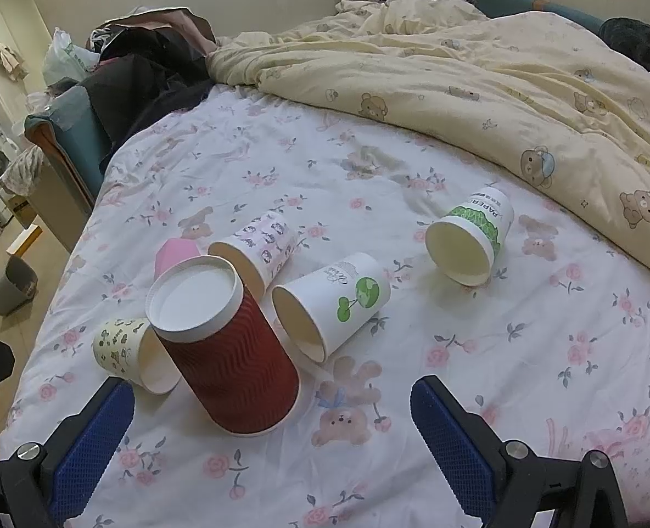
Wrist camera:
Give me the direct distance from the pink cup at [174, 251] to the red ribbed paper cup at [225, 347].
Options: 34.1 centimeters | 18.9 centimeters
18.9 centimeters
What's the depth to the green drawing at [343, 313]?
Options: 45.4 centimeters | 81.6 centimeters | 25.2 centimeters | 14.0 centimeters
25.2 centimeters
Tell me by how much the pink cup at [174, 251] is farther from the camera than the green-banded cup at [472, 237].
Options: 3.8 centimeters | 6.0 centimeters
6.0 centimeters
Need depth of the cartoon-print cup at [132, 355] from the camera.
Options: 40.7 centimeters | 71.4 centimeters | 23.3 centimeters | 13.3 centimeters
23.3 centimeters
what depth is the spot at pixel [68, 125] at
Options: 47.5 centimeters | 22.0 centimeters | 102.3 centimeters | 220.5 centimeters
47.5 centimeters
distance camera the red ribbed paper cup at [225, 347]
Options: 18.0 centimeters | 30.0 centimeters
18.0 centimeters
How far into the scene is the pink-patterned cup at [256, 248], counting from the camera?
Options: 10.8 centimeters | 30.6 centimeters | 51.5 centimeters | 18.1 centimeters
30.6 centimeters
